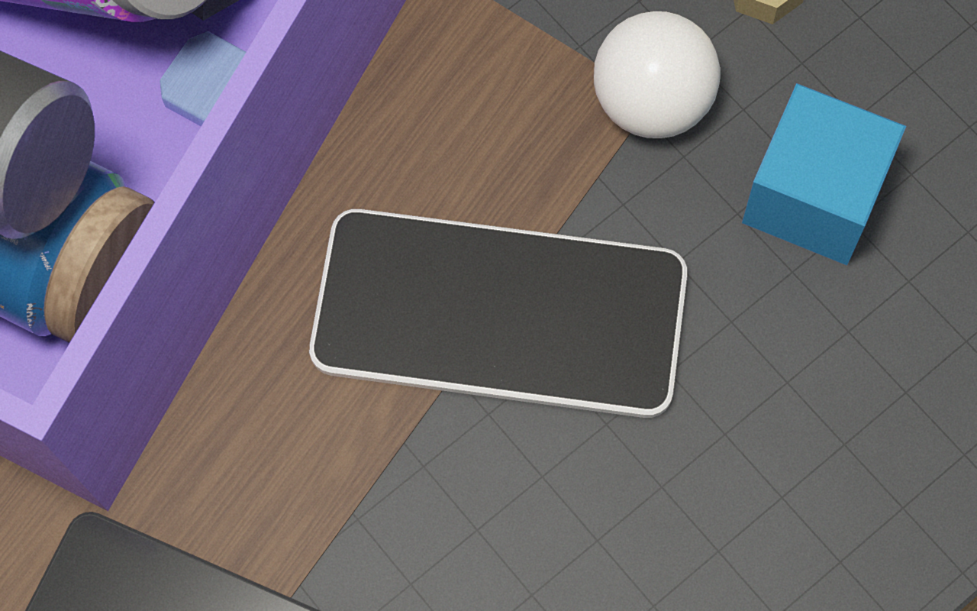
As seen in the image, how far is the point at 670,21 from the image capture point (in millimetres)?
848

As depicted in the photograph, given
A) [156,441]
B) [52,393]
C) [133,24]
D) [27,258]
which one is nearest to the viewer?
[52,393]

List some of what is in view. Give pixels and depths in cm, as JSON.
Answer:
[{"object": "block", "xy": [822, 173], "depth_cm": 82.7}]

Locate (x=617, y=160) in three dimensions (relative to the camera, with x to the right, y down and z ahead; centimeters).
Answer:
(6.0, -6.7, 88.6)

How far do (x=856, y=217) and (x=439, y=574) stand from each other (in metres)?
0.235

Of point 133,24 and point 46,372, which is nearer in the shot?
point 46,372

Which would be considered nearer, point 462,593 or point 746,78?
point 462,593

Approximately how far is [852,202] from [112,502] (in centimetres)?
34.4

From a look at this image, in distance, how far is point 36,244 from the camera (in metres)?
0.793

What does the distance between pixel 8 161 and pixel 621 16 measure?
317mm

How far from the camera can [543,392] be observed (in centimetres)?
84.1

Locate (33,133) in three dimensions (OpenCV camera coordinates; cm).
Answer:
(-17.3, -6.5, 73.2)

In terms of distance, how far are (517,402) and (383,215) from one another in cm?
10.5

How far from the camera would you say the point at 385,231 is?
0.867 meters

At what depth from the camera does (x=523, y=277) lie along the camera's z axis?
0.858 meters

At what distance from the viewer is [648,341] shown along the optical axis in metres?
0.847

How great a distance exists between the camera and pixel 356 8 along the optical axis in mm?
848

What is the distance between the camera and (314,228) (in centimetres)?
87.7
